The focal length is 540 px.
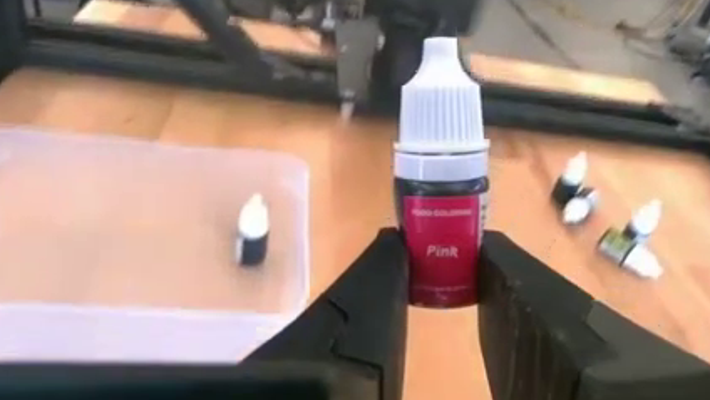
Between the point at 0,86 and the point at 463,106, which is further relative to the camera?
the point at 0,86

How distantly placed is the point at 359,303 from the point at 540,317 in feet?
0.08

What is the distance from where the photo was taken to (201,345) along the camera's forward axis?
253mm

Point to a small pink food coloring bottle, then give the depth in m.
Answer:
[439, 176], 0.095 m

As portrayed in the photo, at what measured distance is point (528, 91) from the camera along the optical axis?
59.3 cm

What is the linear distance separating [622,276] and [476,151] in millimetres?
359

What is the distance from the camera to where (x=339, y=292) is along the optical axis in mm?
79

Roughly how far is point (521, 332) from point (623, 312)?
34.5 cm

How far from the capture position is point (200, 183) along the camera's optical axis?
1.114 feet

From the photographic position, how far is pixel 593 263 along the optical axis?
40.6 centimetres

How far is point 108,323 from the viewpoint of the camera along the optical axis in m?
0.23

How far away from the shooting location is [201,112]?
0.48m

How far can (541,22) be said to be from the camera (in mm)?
3567

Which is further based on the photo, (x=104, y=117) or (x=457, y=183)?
(x=104, y=117)

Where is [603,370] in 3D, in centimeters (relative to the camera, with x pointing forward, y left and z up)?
(5.6, -2.6, -1.8)

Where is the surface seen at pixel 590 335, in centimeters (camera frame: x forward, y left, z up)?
(6.4, -2.8, -1.6)

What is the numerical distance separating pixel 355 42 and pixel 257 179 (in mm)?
253

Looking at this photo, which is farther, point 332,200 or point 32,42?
point 32,42
